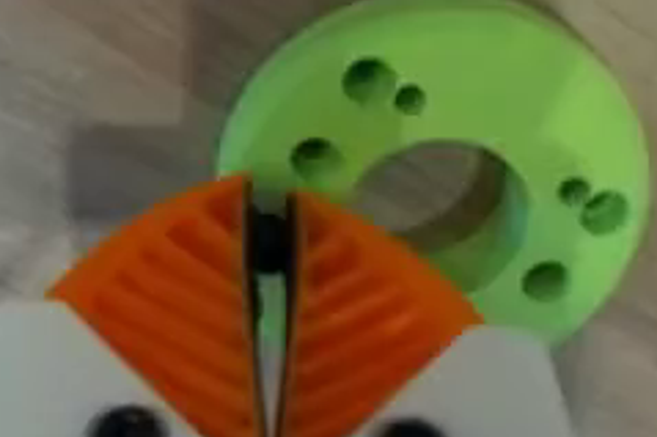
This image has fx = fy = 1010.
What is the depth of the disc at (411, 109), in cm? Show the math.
Physical size ≈ 8.1 cm
Opposite edges: (286, 41), (641, 234)
Size in pixels = √((641 − 286)² + (234 − 41)²) = 404 px
Depth = focal length × physical size / size in pixels = 1010 × 8.1 / 404 = 20.2 cm
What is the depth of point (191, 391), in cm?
12.4
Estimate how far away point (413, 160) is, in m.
0.212
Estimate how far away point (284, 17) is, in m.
0.204
